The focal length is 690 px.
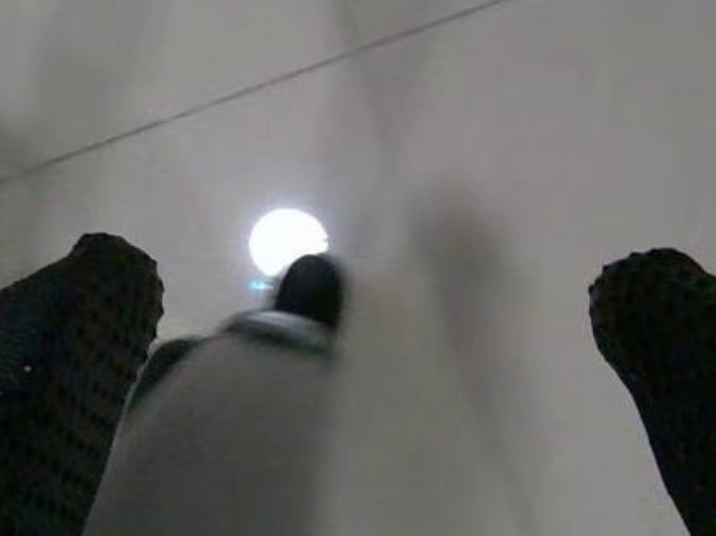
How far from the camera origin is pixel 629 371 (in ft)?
0.32

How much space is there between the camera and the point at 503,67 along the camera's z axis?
1.932 feet

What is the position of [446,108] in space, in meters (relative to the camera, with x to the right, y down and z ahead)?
(0.077, -0.140, 0.593)

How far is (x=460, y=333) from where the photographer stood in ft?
1.98

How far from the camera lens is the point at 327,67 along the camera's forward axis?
0.59 m

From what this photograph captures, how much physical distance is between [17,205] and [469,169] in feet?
1.34

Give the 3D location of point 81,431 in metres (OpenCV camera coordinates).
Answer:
(-0.030, 0.018, 0.075)

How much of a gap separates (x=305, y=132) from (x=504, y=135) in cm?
17.5

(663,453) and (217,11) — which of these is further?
(217,11)

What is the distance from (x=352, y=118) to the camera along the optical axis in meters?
0.60

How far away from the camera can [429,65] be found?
1.937 feet

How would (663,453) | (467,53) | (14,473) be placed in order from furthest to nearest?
(467,53), (663,453), (14,473)

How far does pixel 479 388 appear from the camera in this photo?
23.79 inches

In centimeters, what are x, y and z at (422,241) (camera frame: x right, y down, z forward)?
(5.6, -2.4, 60.1)

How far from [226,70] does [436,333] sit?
0.30m

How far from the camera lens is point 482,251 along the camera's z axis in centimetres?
59.9

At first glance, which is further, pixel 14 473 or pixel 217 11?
pixel 217 11

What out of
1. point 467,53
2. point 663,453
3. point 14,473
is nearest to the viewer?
point 14,473

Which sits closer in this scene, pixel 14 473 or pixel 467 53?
pixel 14 473

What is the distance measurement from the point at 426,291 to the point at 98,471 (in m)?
0.53

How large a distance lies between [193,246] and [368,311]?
0.17 metres

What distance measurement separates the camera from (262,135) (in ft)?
1.96
